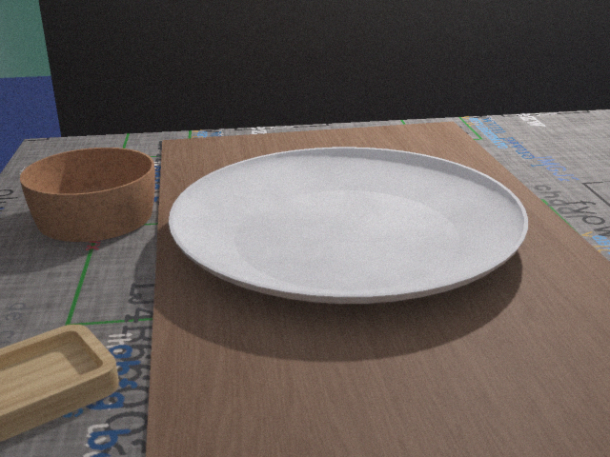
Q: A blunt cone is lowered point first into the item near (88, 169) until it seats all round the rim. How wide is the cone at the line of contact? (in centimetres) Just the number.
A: 9.9
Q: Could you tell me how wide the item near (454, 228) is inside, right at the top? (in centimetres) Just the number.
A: 25.8
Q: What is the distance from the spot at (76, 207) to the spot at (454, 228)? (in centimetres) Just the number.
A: 28.5
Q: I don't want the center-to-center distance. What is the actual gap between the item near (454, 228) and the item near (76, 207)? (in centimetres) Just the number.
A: 2.5
